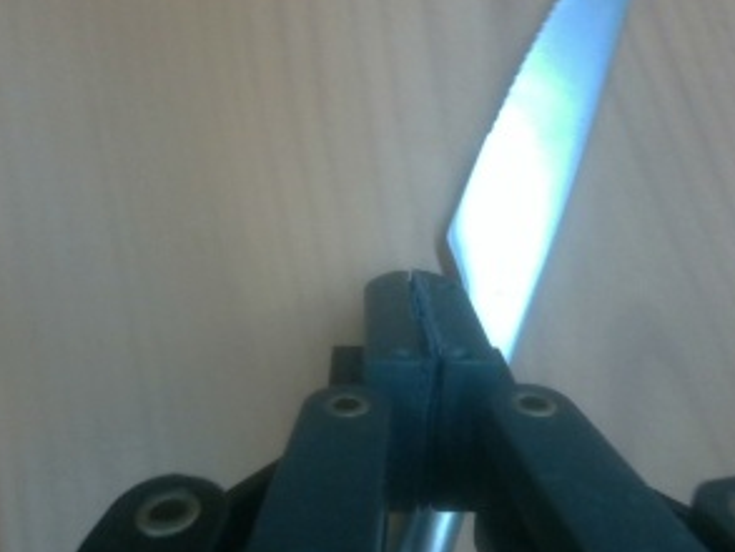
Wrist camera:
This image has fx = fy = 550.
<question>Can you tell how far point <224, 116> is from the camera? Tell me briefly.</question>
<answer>I'd say 11.7 cm.</answer>
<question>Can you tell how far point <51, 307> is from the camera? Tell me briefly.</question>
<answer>I'd say 10.9 cm.</answer>
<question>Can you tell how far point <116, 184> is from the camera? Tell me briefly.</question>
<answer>I'd say 11.3 cm.</answer>
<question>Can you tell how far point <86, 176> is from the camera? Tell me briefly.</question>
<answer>I'd say 11.3 cm.</answer>
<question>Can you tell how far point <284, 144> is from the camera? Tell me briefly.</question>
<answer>I'd say 11.7 cm.</answer>
